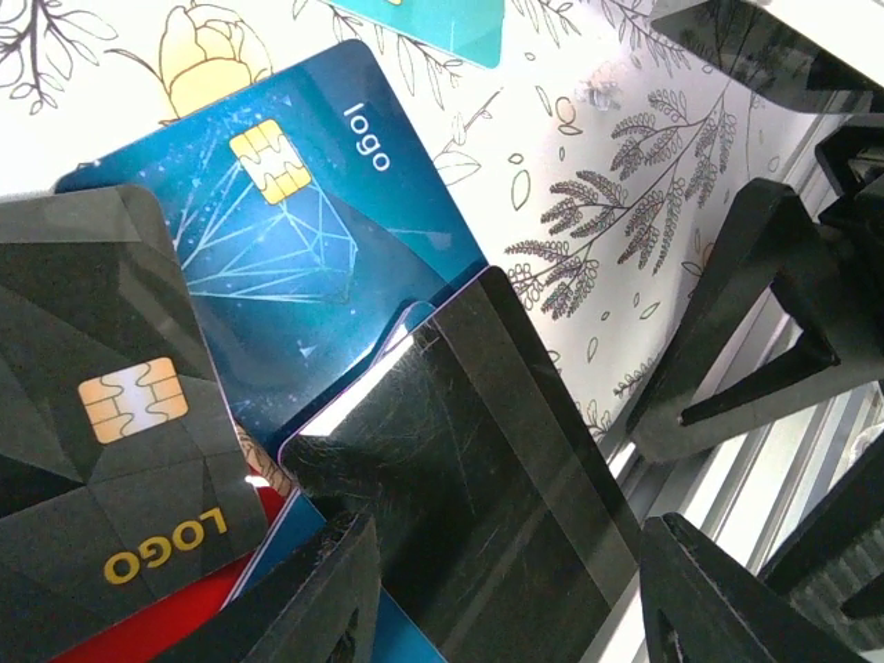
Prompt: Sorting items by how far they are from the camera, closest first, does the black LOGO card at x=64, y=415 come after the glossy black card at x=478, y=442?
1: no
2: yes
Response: 1

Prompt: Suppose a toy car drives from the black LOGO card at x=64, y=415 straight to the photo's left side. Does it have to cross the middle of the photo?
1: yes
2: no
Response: 2

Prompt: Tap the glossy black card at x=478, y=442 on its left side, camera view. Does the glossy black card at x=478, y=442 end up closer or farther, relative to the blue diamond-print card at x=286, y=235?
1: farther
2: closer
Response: 1

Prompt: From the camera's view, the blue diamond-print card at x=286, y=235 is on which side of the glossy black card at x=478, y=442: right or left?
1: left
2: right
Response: 1

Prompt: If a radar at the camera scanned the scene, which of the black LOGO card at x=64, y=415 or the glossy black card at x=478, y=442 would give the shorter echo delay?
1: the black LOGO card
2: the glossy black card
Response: 1

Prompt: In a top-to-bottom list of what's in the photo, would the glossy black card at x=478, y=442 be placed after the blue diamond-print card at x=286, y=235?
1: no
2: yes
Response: 2

